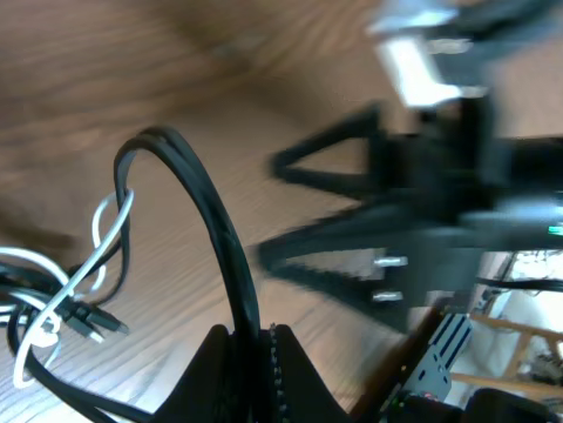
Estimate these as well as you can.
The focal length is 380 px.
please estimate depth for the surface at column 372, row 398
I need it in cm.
45.8

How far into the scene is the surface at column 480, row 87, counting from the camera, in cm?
16.0

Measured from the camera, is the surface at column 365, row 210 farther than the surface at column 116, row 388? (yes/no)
no

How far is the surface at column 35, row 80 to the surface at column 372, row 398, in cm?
47.4

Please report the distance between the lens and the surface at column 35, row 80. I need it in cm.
28.1

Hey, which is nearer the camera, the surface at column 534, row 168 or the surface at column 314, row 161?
surface at column 534, row 168

